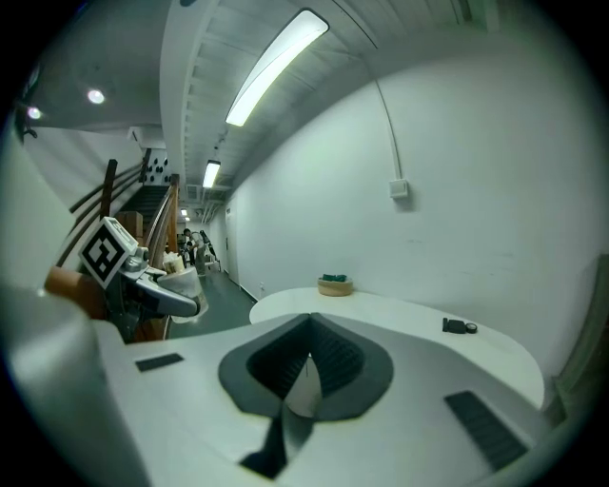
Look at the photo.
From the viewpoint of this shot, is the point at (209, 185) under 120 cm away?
nope
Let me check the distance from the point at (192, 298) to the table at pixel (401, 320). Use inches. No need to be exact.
27 in
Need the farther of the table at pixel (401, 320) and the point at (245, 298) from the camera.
the point at (245, 298)
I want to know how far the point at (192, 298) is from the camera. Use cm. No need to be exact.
17 cm
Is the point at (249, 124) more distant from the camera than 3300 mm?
nope
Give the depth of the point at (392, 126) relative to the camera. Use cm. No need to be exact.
62 cm
